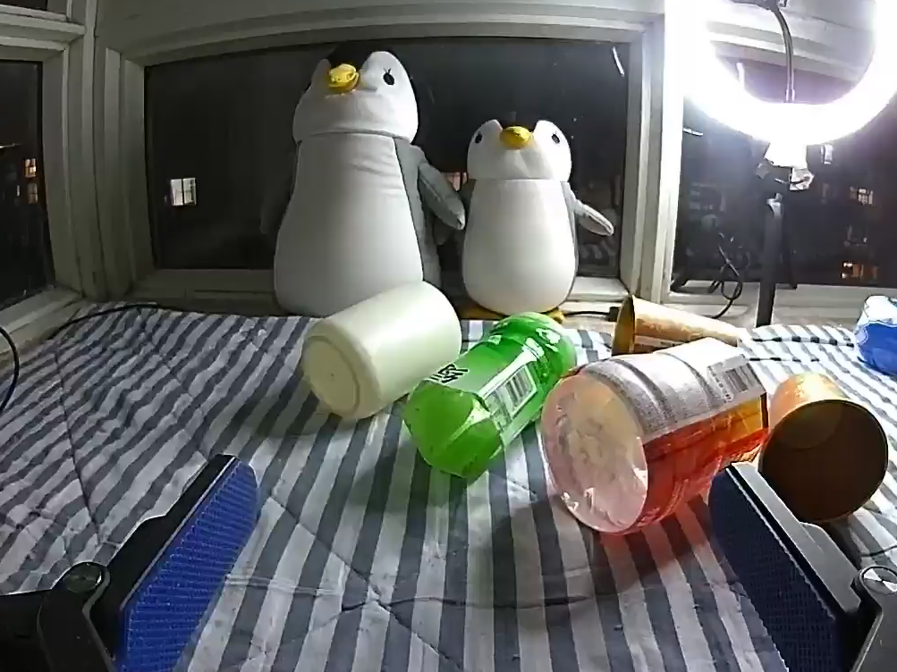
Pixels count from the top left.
Prompt: I need the width of the green bottle at (491,396). Tell me briefly.
Response: Close to 57 millimeters.

Prompt: Which is nearer to the camera, would you say: the green bottle at (491,396) or the orange-labelled bottle at (652,445)? Answer in a sentence.
Response: I'd say the orange-labelled bottle.

Prompt: Where along the depth axis is the striped quilt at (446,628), counting from the camera? Answer in a sentence.
Response: I'd say 194 millimeters.

Prompt: Estimate the camera's range to the gold-brown cup at (826,449). Tell me briefly.
Response: Close to 265 millimeters.

